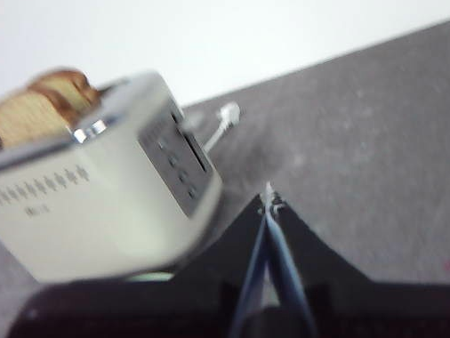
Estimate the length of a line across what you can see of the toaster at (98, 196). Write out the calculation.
Physical size ≈ 24.6 cm
Edge pixels: (5, 246), (199, 143)
Size in pixels = √((199 - 5)² + (246 - 143)²) = 220 px
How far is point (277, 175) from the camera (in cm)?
51.3
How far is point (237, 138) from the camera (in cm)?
65.9
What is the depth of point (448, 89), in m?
0.520
